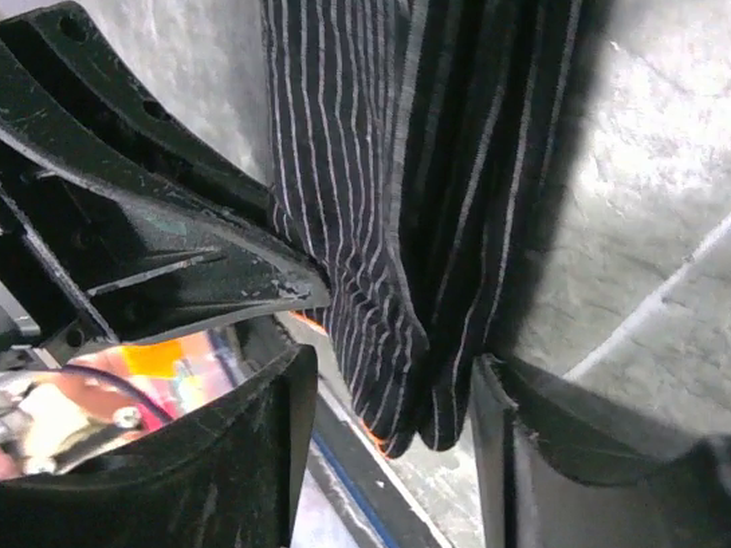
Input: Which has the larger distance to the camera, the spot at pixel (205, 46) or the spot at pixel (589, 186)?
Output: the spot at pixel (205, 46)
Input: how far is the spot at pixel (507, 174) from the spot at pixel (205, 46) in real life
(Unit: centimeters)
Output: 19.4 centimeters
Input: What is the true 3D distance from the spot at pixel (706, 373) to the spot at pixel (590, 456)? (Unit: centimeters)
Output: 3.2 centimeters
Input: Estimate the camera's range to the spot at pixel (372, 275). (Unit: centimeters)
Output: 14.9 centimeters
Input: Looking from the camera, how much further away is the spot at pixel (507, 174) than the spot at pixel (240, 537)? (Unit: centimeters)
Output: 2.0 centimeters
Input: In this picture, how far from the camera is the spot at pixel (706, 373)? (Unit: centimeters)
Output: 9.1 centimeters
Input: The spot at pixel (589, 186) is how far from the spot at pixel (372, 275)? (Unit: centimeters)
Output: 6.4 centimeters
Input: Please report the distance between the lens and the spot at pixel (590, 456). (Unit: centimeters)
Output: 7.4 centimeters
